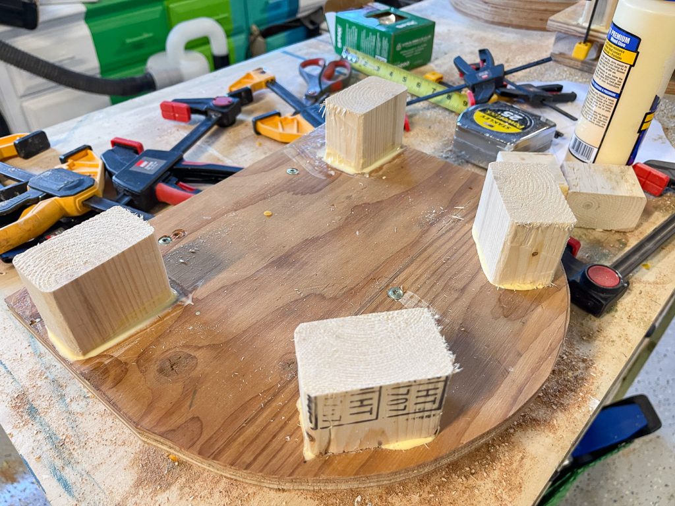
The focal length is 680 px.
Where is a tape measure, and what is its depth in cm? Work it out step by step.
Position in the image: (405, 80)
Endpoints: (342, 53), (468, 107)
Size in the image = sqrt((468 - 342)**2 + (107 - 53)**2) = 137 px
True size ~ 15.2 cm
Depth = focal length * true size / size in the image = 680 * 15.2 / 137 = 75.4 cm
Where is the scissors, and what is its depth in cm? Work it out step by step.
Position in the image: (323, 78)
Endpoints: (305, 91), (349, 64)
Size in the image = sqrt((349 - 305)**2 + (91 - 64)**2) = 52 px
True size ~ 5.8 cm
Depth = focal length * true size / size in the image = 680 * 5.8 / 52 = 75.8 cm
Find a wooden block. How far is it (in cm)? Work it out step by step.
Position in the image: (372, 381)
Endpoints: (300, 410), (447, 349)
Size in the image = sqrt((447 - 300)**2 + (410 - 349)**2) = 159 px
True size ~ 8.6 cm
Depth = focal length * true size / size in the image = 680 * 8.6 / 159 = 36.8 cm
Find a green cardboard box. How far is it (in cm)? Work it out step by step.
Position in the image: (385, 35)
Endpoints: (335, 25), (432, 44)
Size in the image = sqrt((432 - 335)**2 + (44 - 25)**2) = 99 px
True size ~ 11.7 cm
Depth = focal length * true size / size in the image = 680 * 11.7 / 99 = 80.4 cm
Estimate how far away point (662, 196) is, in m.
0.605
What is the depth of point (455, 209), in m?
0.516
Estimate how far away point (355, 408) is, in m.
0.364
